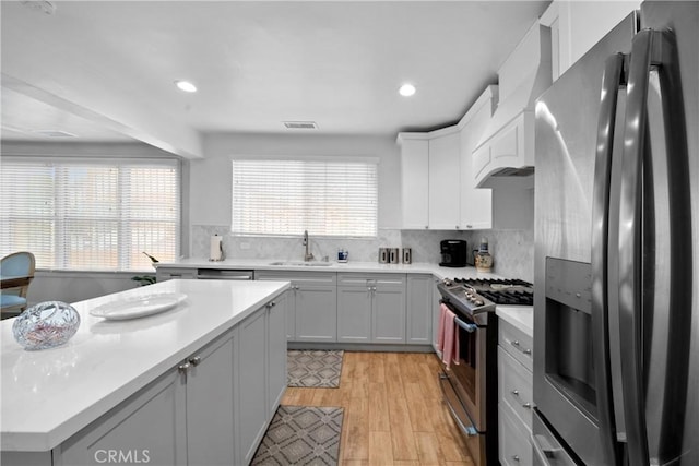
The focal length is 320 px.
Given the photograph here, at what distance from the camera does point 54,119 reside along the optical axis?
11.9 ft

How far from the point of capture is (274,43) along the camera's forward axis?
84.4 inches

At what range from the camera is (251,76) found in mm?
2639

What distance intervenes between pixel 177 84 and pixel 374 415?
316cm

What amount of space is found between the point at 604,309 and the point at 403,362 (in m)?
2.97

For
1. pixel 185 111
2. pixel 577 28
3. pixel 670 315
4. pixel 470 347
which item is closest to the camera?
pixel 670 315

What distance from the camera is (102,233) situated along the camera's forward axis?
455 centimetres

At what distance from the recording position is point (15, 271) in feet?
13.4

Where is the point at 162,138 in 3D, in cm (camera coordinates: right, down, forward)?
(-196, -100, 336)

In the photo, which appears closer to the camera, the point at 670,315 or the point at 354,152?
the point at 670,315

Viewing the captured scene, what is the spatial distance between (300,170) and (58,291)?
3.85 m

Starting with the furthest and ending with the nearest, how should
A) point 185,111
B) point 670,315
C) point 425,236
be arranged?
point 425,236
point 185,111
point 670,315

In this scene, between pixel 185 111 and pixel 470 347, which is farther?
pixel 185 111

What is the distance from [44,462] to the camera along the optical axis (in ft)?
2.23

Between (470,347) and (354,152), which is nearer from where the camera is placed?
(470,347)

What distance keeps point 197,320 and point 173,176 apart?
12.2 feet

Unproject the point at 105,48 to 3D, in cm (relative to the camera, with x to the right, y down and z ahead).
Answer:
(-170, -129, 223)

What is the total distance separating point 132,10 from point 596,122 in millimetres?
2375

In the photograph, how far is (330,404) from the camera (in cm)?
252

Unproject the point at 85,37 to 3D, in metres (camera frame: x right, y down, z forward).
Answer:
(-1.74, -1.29, 2.11)

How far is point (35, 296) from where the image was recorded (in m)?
4.55

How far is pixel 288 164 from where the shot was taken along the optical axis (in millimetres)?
4328

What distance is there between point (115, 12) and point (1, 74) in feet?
2.83
